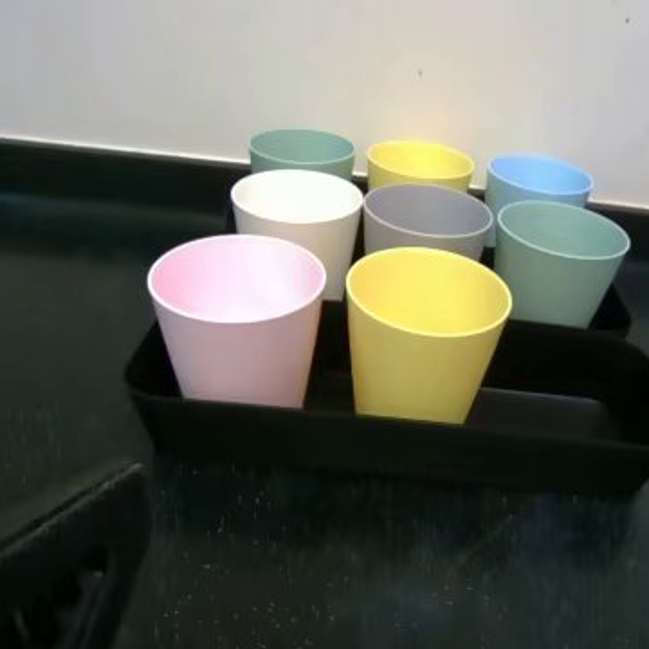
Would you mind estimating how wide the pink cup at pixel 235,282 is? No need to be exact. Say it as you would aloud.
sixty-seven millimetres
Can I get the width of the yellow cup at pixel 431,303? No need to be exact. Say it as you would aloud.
sixty-five millimetres
